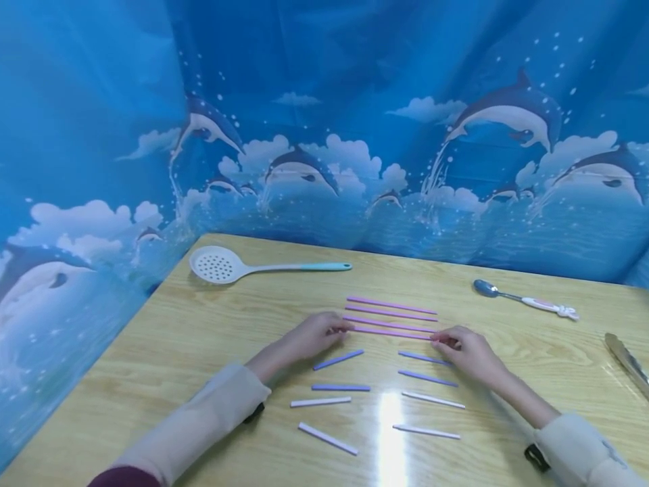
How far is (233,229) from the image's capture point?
0.770 metres

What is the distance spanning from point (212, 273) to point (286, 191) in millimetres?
240

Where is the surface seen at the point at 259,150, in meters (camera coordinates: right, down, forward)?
(-0.127, -0.204, 0.644)

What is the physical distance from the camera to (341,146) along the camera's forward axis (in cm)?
60.6

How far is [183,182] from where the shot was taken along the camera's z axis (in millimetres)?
635

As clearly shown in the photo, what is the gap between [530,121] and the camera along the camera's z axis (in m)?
0.483

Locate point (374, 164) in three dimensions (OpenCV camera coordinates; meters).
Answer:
(0.093, -0.163, 0.592)

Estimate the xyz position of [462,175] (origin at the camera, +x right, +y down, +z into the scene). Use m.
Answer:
(0.254, -0.138, 0.571)

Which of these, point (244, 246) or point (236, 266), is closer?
point (236, 266)

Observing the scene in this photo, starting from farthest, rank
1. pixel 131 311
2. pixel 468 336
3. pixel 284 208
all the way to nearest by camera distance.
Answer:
pixel 284 208
pixel 131 311
pixel 468 336

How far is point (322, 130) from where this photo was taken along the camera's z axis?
1.950 feet

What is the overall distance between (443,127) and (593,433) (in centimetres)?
50.0

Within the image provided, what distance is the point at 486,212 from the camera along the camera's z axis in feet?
1.957

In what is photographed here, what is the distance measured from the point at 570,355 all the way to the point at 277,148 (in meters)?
0.668

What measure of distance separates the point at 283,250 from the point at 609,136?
0.652m

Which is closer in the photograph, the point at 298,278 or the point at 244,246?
the point at 298,278

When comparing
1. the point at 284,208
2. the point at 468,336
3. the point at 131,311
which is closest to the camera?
the point at 468,336

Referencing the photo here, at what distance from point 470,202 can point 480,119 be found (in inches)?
6.38

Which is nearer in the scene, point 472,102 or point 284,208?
point 472,102

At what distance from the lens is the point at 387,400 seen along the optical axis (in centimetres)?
47.0

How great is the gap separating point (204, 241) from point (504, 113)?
0.662 m

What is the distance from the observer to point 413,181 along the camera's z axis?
2.006ft

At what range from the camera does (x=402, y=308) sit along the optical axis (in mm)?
603
